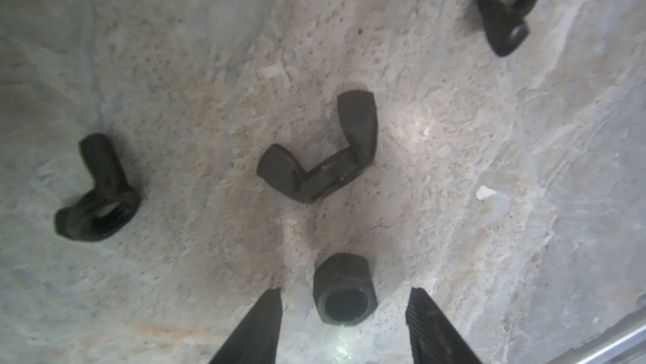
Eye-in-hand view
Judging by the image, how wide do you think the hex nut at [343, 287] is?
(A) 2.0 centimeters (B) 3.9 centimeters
(A) 2.0 centimeters
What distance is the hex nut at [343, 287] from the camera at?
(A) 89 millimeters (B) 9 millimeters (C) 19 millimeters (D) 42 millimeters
(A) 89 millimeters
